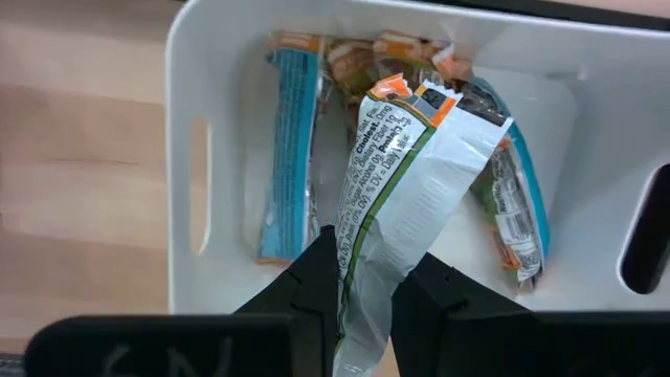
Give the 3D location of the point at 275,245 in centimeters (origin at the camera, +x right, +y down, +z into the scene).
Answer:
(-3.0, 3.2, 18.1)

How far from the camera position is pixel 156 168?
196mm

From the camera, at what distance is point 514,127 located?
16.0cm

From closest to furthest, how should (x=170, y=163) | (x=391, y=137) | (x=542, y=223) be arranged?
(x=391, y=137) → (x=170, y=163) → (x=542, y=223)

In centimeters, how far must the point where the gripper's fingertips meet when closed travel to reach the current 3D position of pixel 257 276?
12.2

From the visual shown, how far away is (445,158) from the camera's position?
73 millimetres

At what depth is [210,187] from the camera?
0.146m

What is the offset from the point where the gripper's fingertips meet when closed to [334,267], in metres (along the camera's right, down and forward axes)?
(-0.010, 0.000, -0.033)

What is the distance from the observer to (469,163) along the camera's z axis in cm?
7.2

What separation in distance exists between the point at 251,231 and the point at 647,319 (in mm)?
187

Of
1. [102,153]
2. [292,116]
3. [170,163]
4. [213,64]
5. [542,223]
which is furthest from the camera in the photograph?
[102,153]

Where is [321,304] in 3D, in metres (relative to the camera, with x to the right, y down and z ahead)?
(-0.002, 0.021, 0.061)

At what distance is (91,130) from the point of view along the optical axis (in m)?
0.190

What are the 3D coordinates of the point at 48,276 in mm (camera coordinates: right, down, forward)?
(-181, 59, 214)

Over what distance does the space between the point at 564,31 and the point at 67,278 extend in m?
0.287

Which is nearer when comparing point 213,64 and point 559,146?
point 213,64

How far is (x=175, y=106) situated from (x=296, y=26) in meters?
0.060

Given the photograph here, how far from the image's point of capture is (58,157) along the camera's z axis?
0.638 feet

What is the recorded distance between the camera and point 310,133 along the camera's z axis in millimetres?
150

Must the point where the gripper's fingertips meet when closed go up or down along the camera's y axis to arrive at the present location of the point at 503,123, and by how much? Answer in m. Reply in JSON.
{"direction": "up", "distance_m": 0.032}

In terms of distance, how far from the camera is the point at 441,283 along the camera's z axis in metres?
0.069

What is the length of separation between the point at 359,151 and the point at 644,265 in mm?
156

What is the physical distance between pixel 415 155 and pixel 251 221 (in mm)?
146

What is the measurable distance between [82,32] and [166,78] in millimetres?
120

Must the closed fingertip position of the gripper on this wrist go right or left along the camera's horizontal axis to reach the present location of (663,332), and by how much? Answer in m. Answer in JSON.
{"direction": "right", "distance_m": 0.023}

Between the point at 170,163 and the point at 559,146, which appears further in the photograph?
the point at 559,146

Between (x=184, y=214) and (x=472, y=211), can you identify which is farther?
(x=472, y=211)
